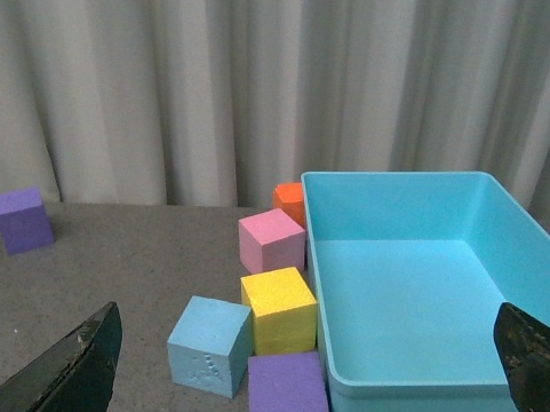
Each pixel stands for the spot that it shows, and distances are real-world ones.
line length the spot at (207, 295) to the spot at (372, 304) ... 186 millimetres
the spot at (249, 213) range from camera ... 687 millimetres
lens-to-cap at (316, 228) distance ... not in this picture
